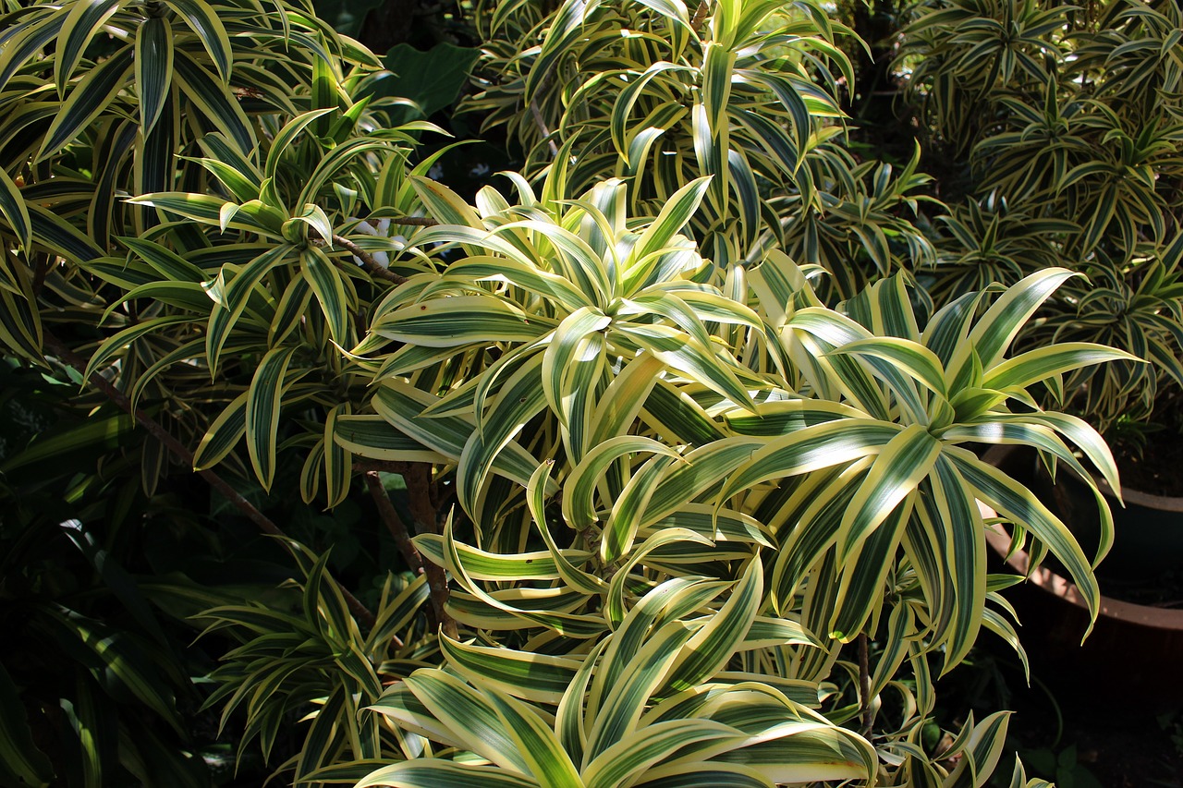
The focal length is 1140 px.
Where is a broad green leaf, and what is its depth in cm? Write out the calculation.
Pixel: (460, 322)
Opposite edges: (371, 327), (553, 322)
Apparent size = sqrt((553 - 371)**2 + (327 - 322)**2) = 182 px
Physical size ~ 14.1 cm
Distance = focal length * physical size / apparent size = 1140 * 14.1 / 182 = 88.3 cm
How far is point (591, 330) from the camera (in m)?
0.817
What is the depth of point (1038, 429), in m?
0.792
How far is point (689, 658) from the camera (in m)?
0.790
